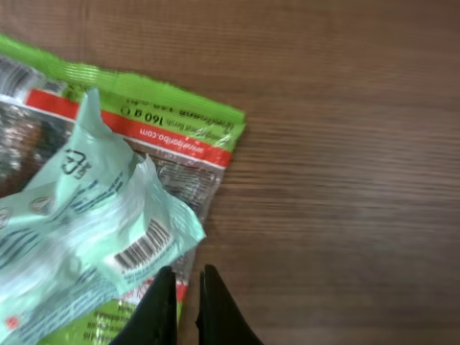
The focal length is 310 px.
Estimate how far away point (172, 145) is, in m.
0.165
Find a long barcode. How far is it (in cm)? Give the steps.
Location: (147, 247)
Endpoints: (123, 268), (163, 228)
Size in pixels = sqrt((163 - 123)**2 + (268 - 228)**2) = 57 px
Physical size ~ 2.6 cm
Depth = focal length * physical size / size in pixels = 310 * 2.6 / 57 = 14.1 cm
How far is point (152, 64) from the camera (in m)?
0.163
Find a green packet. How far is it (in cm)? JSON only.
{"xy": [4, 272], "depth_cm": 12.6}
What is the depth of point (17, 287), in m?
0.127
